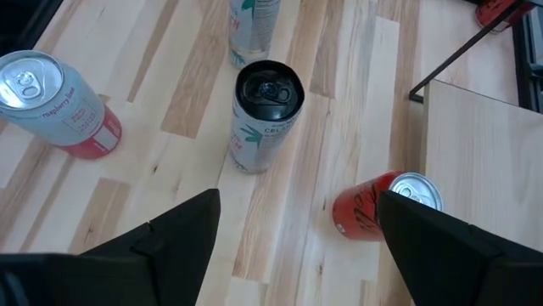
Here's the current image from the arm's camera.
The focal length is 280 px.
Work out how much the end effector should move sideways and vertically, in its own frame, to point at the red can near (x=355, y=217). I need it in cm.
right: 7.3 and down: 10.6
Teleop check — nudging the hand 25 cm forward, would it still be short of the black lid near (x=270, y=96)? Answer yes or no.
No
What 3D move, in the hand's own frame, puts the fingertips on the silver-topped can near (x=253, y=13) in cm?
left: 3.4, up: 9.4 and forward: 23.3
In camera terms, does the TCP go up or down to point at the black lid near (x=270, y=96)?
up
